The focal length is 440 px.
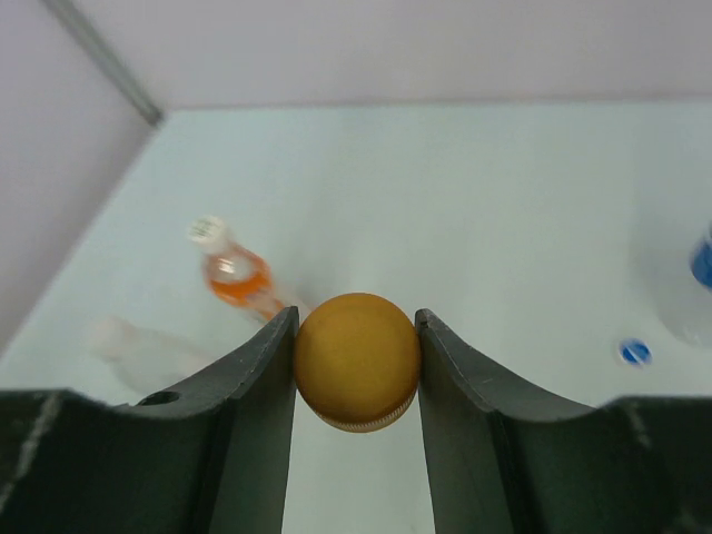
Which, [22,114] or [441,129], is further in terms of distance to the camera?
[22,114]

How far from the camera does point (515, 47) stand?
0.571 metres

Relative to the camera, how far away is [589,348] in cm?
43.2

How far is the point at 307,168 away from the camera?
2.246 ft

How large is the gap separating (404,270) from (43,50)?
0.702m

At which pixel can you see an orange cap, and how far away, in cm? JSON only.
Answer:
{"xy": [357, 362], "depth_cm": 12.2}

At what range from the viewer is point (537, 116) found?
0.611 m

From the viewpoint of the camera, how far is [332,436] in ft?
1.504

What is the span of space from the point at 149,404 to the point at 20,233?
2.750ft

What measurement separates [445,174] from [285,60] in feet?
1.090

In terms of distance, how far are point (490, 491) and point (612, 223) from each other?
1.685ft

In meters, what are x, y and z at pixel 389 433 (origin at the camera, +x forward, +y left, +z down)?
(0.444, -0.030, 0.167)

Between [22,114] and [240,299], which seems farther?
[22,114]

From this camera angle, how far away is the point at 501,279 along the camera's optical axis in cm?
49.7

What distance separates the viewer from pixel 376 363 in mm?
122

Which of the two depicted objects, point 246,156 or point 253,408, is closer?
point 253,408

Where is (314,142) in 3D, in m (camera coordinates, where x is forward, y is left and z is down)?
(0.713, 0.076, -0.208)

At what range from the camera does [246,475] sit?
8.0 centimetres
